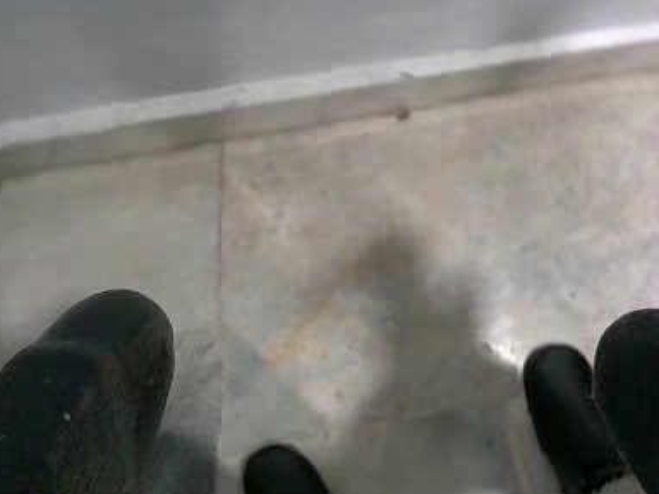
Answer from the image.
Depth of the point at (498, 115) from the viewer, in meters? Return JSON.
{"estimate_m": 0.696}
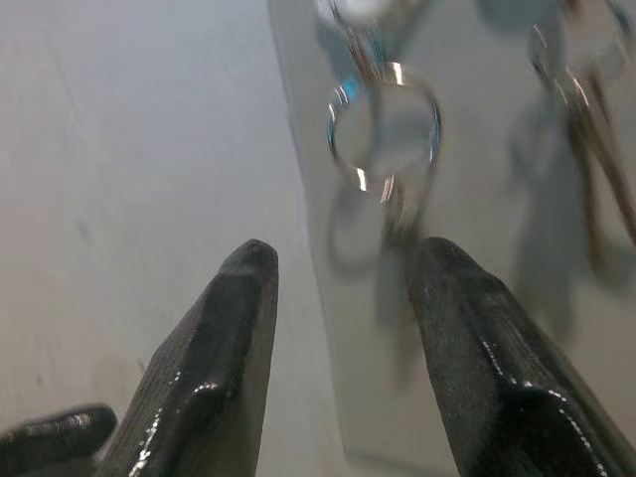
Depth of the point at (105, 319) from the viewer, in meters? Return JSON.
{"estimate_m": 0.397}
